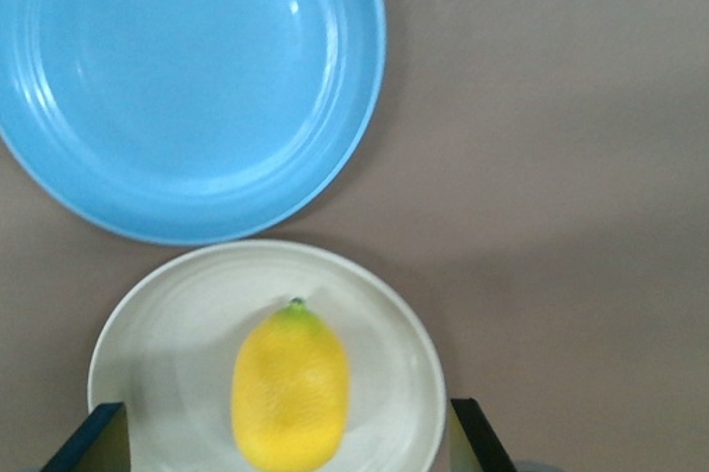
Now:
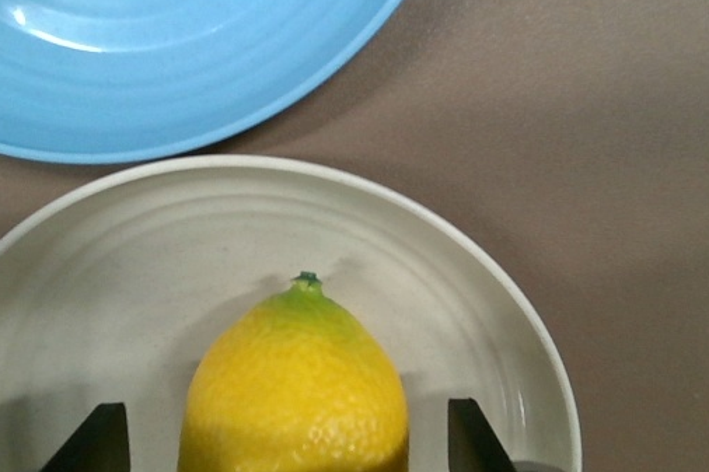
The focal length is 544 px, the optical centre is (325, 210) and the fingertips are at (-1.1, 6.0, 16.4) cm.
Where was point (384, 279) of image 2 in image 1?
[340, 298]
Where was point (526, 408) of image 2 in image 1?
[414, 363]
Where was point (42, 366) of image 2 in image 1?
[151, 345]
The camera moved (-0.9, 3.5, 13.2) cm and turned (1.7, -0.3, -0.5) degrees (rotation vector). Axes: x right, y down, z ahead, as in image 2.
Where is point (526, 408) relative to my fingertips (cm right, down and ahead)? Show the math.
Same point in image 1: (414, 363)
Lens distortion: small
Without the rotation = (414, 363) rotated by (-1.7, 0.3, 0.5) degrees = (416, 382)
Disparity in x = 416 - 526 = -110 px
Pixels from centre = 416 - 325 = 91 px
Depth = (focal length · move right - pixels from centre · move ahead) / disparity = (544 · (-0.9) - 91 · 13.2) / (-110) = (-489.6 - 1201.2) / (-110) = -1690.8 / (-110) = 15.4 cm
Right of the camera = (x - centre x) · depth / focal length = (526 - 325) · 15.4 / 544 = 5.7 cm
Down from the camera = (y - centre y) · depth / focal length = (408 - 210) · 15.4 / 544 = 5.6 cm
From the fingertips = (right, down, depth) - fingertips = (5.7, 5.6, 15.4) - (-1.1, 6.0, 16.4) = (6.8, -0.4, -1.0) cm
Would the fingertips close on that exact spot? no
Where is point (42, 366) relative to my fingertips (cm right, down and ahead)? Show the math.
Same point in image 1: (151, 345)
Lens distortion: small
Without the rotation = (151, 345) rotated by (-1.7, 0.3, 0.5) degrees = (152, 360)
Disparity in x = 152 - 42 = 110 px
Pixels from centre = 152 - 325 = -173 px
Depth = (focal length · move right - pixels from centre · move ahead) / disparity = (544 · (-0.9) - (-173) · 13.2) / 110 = (-489.6 - (-2283.6)) / 110 = 1794 / 110 = 16.3 cm
Right of the camera = (x - centre x) · depth / focal length = (42 - 325) · 16.3 / 544 = -8.5 cm
Down from the camera = (y - centre y) · depth / focal length = (366 - 210) · 16.3 / 544 = 4.7 cm
From the fingertips = (right, down, depth) - fingertips = (-8.5, 4.7, 16.3) - (-1.1, 6.0, 16.4) = (-7.4, -1.3, -0.1) cm
Would the fingertips close on that exact spot? no
